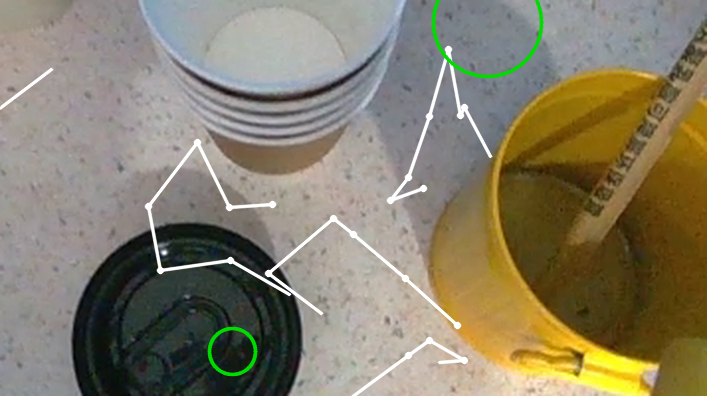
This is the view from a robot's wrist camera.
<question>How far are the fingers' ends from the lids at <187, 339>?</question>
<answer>23.5 cm</answer>
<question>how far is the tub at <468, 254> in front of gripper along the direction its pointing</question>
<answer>16.1 cm</answer>
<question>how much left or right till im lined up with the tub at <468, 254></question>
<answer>7.6 cm right</answer>
